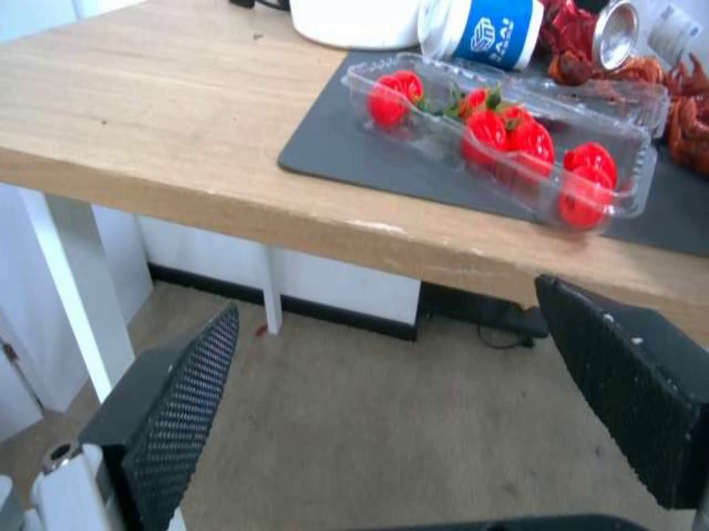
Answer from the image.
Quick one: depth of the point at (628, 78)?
~33.9 cm.
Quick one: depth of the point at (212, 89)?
~32.0 cm.
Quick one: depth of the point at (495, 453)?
~91.5 cm.
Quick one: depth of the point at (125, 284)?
~107.4 cm.
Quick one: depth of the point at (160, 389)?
~8.1 cm.
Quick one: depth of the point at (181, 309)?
~114.8 cm.
